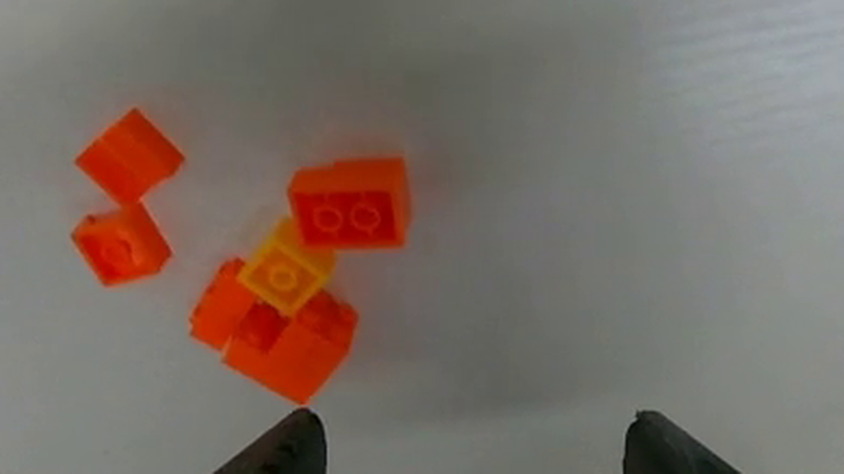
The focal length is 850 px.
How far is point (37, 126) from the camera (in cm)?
19.1
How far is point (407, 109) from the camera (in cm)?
18.5
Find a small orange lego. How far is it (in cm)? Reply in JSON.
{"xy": [130, 156], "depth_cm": 18.9}
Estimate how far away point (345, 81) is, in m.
0.182
